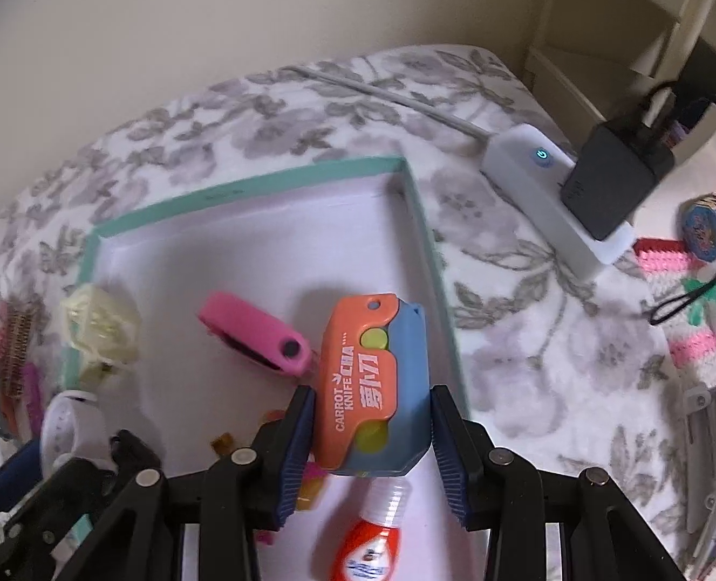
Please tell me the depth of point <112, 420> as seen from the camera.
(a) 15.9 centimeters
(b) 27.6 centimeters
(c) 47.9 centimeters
a
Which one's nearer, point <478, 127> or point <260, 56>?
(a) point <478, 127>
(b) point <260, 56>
a
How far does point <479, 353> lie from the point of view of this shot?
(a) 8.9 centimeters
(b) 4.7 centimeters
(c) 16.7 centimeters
c
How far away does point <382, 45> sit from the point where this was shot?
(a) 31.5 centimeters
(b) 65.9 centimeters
a
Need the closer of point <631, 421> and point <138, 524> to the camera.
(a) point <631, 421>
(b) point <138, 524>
b
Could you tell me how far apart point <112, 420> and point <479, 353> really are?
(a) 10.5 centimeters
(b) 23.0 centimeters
b
